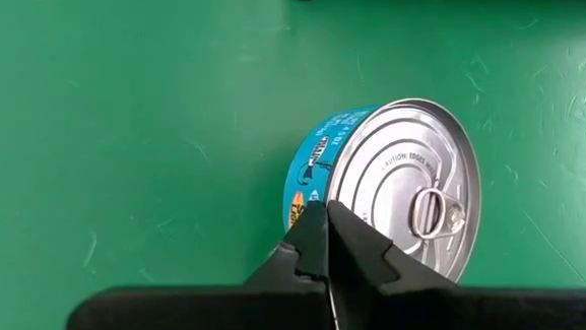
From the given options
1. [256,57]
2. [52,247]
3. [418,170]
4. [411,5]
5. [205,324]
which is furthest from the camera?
[411,5]

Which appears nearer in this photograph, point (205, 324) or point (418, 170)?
point (205, 324)

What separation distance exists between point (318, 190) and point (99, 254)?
0.445 feet

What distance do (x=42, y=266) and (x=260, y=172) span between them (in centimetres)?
12.4

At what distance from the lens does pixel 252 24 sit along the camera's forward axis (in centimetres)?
20.5

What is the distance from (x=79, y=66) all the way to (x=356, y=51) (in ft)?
0.548

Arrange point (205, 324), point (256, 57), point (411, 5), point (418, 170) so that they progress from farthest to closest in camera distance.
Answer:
point (411, 5)
point (256, 57)
point (418, 170)
point (205, 324)

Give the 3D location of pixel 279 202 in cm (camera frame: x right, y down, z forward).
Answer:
(-0.8, 2.3, 20.0)

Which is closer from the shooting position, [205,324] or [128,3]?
[205,324]

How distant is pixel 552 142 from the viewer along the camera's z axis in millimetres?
251

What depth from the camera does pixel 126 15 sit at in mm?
189

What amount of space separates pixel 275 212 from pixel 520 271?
18.3cm

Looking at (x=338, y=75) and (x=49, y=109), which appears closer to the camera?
(x=49, y=109)

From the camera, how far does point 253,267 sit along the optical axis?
19.3 centimetres

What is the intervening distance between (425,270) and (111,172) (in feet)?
0.562

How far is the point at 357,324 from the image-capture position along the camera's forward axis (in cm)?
7.1

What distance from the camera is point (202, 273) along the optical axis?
18.6cm

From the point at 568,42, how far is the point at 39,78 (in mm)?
372

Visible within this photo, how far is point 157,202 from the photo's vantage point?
0.602 feet

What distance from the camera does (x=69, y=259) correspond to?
17.1 centimetres

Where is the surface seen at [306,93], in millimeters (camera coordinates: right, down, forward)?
(8, -45, 209)

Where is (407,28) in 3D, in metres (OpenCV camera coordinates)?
(0.081, -0.096, 0.232)

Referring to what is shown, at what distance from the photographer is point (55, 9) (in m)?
0.179
